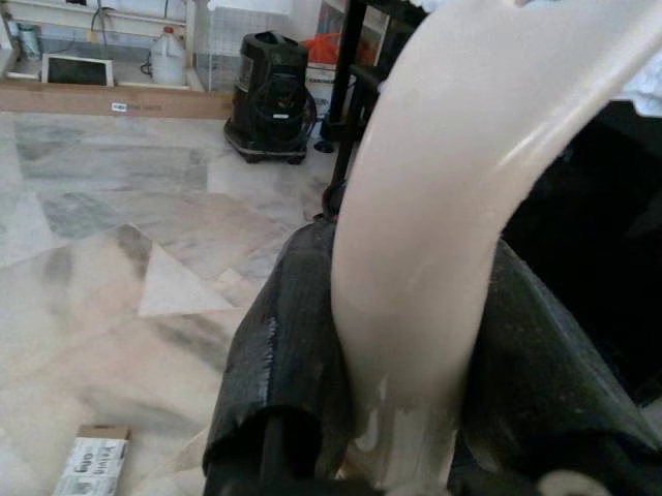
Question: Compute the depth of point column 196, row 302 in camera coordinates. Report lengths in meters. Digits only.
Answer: 1.005

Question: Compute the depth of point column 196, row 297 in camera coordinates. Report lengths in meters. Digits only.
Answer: 1.019

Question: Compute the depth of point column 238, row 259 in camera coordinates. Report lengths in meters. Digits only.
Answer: 1.145

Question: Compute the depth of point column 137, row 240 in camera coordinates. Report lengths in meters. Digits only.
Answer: 1.126

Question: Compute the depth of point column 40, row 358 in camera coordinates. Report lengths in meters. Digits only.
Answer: 0.834

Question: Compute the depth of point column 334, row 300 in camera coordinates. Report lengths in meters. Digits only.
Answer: 0.063

